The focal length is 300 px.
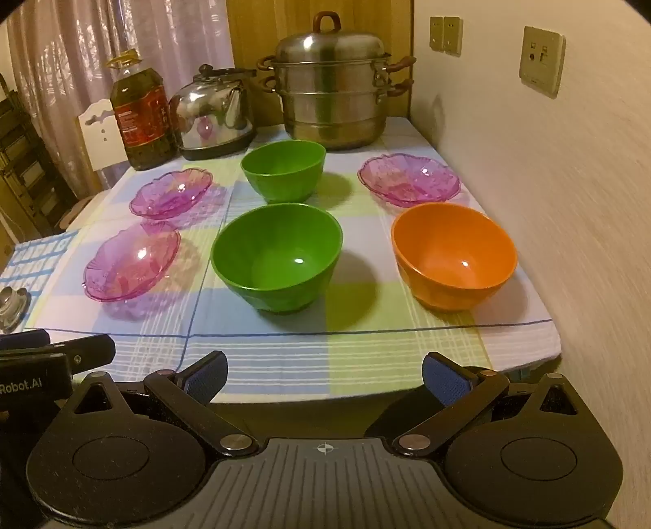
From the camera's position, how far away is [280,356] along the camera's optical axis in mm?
321

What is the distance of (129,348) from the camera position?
0.34 metres

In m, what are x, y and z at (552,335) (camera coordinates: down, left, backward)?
(0.069, -0.291, -0.303)

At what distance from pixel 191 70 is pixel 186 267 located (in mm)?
1550

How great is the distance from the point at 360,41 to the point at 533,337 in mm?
621

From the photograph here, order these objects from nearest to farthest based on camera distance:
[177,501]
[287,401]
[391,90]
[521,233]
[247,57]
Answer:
[177,501]
[287,401]
[521,233]
[391,90]
[247,57]

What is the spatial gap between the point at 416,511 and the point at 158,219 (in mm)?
615

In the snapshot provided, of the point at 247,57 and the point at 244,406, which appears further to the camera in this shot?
the point at 247,57

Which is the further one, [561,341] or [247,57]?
[247,57]

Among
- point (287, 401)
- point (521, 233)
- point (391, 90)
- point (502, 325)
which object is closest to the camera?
point (287, 401)

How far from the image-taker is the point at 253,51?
65.0cm

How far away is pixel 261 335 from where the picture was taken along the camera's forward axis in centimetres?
34.2

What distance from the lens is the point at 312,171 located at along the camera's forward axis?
18.14 inches

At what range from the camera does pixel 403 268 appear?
0.31m

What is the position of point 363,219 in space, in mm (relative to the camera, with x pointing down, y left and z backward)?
(-98, -63, -476)

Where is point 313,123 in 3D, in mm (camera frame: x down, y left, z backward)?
(-350, 22, -610)

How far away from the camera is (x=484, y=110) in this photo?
0.42 metres

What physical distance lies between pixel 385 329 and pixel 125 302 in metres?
0.37

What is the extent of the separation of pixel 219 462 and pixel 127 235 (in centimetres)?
52.8

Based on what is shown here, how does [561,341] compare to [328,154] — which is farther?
[328,154]

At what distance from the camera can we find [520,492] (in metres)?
0.04

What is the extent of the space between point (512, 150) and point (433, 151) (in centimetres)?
29.5

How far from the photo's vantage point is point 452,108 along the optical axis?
0.54 m
